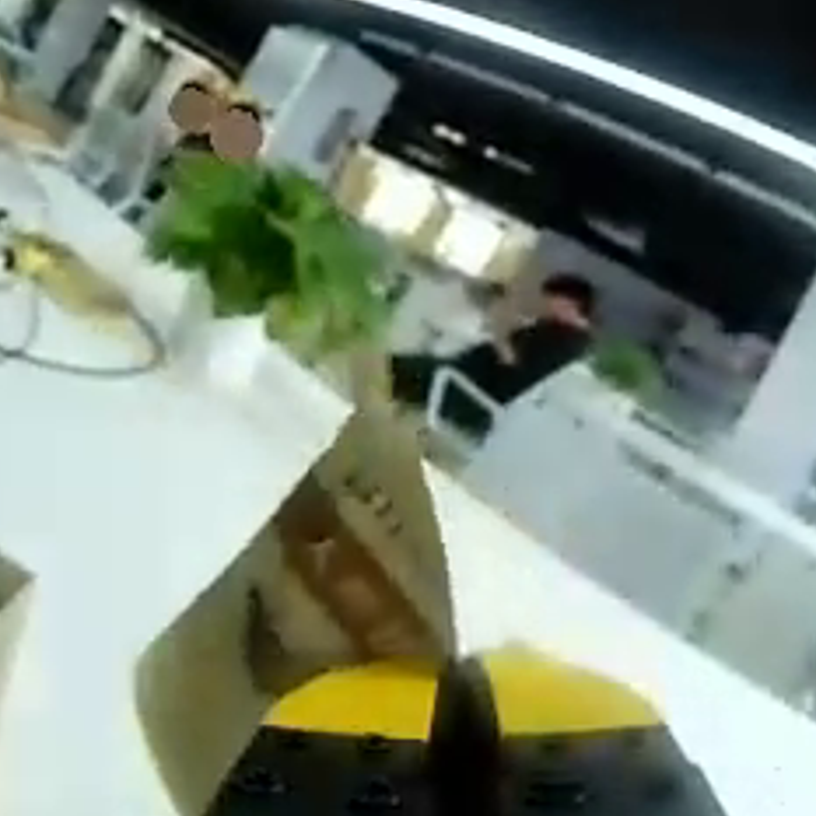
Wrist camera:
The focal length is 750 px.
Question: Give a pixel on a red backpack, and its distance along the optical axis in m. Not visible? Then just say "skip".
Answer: skip

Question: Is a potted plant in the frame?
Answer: yep

